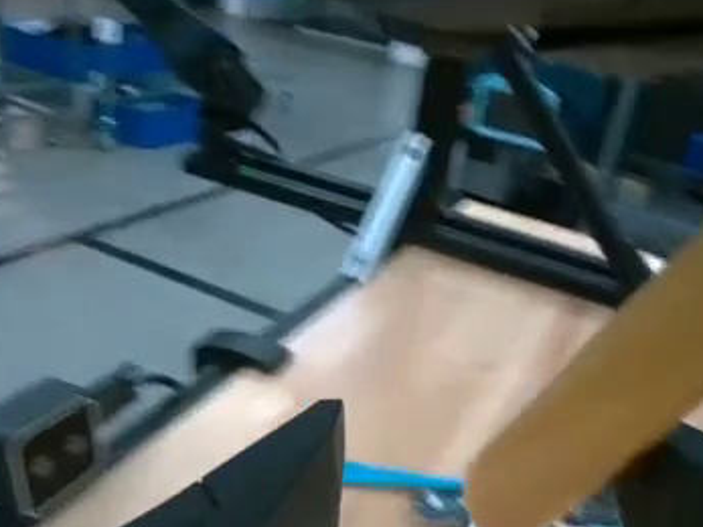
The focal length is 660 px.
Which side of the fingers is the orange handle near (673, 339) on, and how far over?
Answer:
2.0 cm to the right
